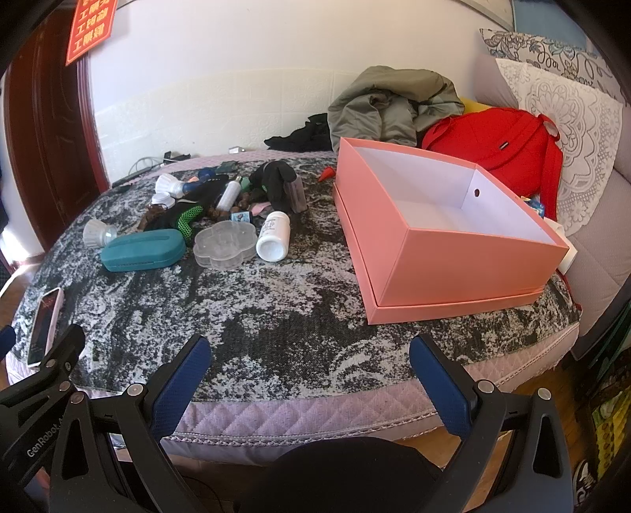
> What is the distance between the camera and the point at x=300, y=332? Roughly is fine. Don't use digits.
Twenty-three centimetres.
> Distance of the point at x=482, y=184 relative to the point at x=486, y=178? Roughly is fine. Don't use digits.
Two centimetres.
> Compare the depth of the point at x=486, y=178 and the point at x=210, y=275. Which is farther?
The point at x=486, y=178.
> Let me know the depth of the point at x=482, y=184. Roughly is fine. Don't use digits.
Forty-four centimetres.
> Is it more than 50 centimetres from the camera to the point at x=117, y=267?
No.
